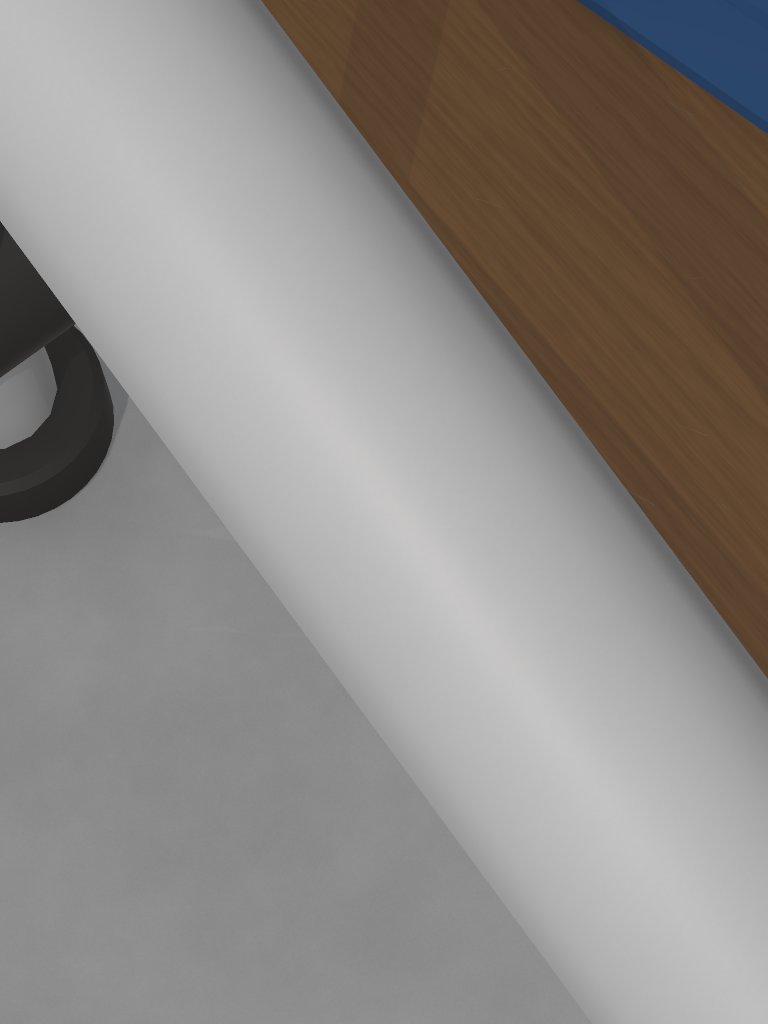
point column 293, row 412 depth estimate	0.24 m.
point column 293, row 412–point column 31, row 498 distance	0.48 m.
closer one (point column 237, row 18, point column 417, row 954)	Point column 237, row 18.
